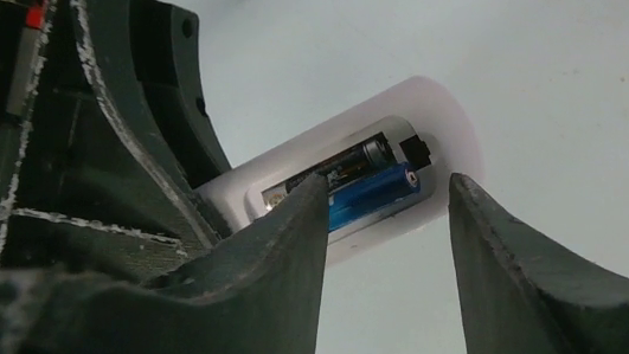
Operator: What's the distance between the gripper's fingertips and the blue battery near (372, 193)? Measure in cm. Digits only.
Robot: 1.0
